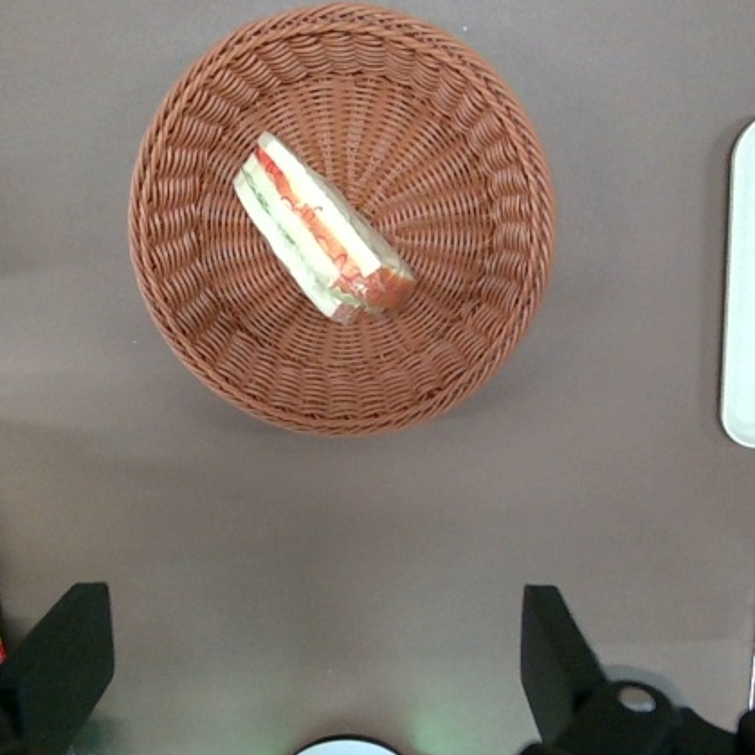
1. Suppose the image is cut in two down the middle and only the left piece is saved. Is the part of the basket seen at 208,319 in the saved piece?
yes
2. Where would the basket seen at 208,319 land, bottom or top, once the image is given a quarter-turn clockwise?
top
